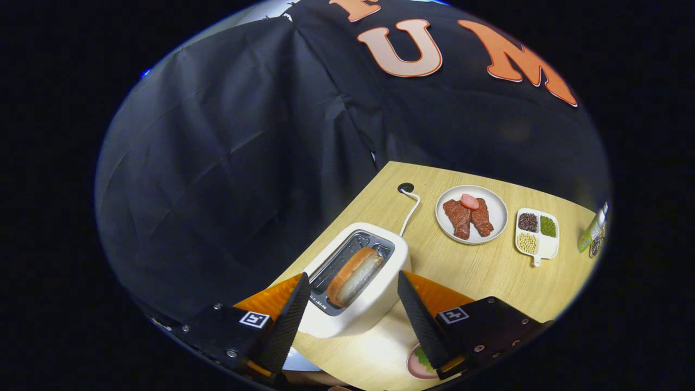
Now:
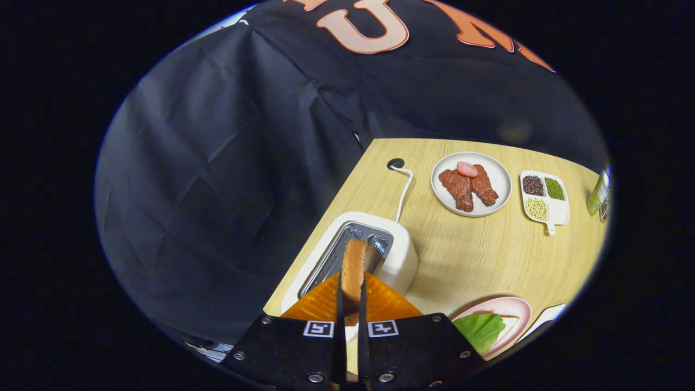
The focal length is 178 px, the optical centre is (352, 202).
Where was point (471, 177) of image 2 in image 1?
[472, 209]
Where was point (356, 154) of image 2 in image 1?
[370, 172]
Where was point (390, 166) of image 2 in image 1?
[400, 189]
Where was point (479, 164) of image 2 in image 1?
[481, 198]
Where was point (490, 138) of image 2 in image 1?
[496, 175]
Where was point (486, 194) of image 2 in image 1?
[482, 226]
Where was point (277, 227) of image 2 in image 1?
[281, 228]
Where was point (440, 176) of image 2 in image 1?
[444, 204]
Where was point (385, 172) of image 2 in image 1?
[394, 194]
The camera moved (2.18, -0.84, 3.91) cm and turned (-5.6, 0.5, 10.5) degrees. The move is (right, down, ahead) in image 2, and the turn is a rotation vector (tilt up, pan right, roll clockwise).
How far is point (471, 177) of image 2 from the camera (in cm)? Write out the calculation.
Same point in image 1: (472, 209)
Lens distortion: too large to triangulate
Estimated depth: about 35.3 cm
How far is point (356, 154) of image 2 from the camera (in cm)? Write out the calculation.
Same point in image 1: (370, 172)
Lens distortion: too large to triangulate
Estimated depth: about 102.7 cm
